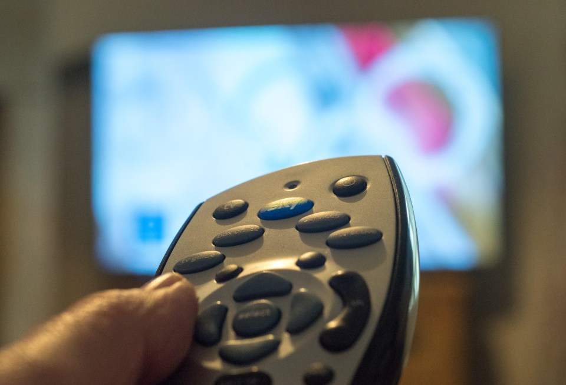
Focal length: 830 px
Q1. How far does the oval gray button @ 248,349 lie from the point of view of this shot in cm?
A1. 19.4 cm

Q2. What's the real length of the oval gray button @ 248,349, longest dimension in cm?
A2. 1.4 cm

